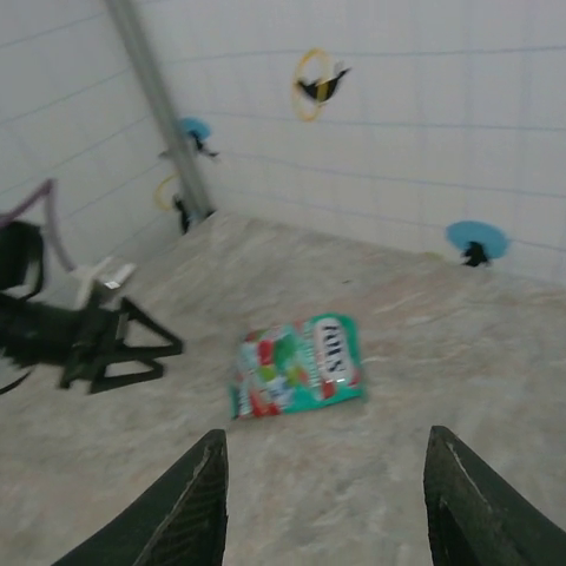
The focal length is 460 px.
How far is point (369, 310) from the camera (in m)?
0.619
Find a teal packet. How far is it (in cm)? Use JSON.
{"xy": [298, 366], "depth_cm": 53.1}
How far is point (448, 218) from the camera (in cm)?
65.1
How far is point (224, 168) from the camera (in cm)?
86.9
